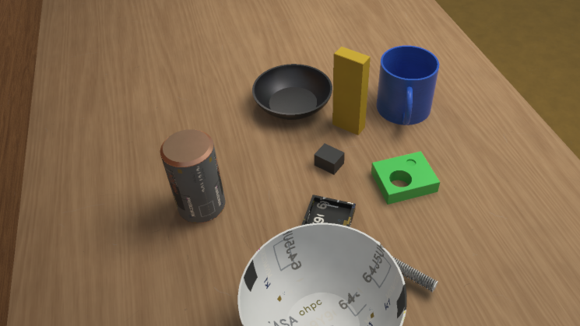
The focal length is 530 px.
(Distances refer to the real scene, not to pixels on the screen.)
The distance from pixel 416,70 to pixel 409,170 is 20.6cm.
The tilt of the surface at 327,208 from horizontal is 1 deg.
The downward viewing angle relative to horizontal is 47 deg.
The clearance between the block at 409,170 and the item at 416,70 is 5.2cm.
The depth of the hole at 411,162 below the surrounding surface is 0.3cm.
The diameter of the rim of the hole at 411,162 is 1.5cm.
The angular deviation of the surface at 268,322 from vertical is 42 deg.
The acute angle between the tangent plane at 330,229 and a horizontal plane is 85 deg.
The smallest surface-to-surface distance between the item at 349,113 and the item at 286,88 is 1.8cm.
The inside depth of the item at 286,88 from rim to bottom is 3.1cm.
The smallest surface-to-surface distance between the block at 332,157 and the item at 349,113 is 6.3cm.
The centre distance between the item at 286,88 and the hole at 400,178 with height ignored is 24.9cm.
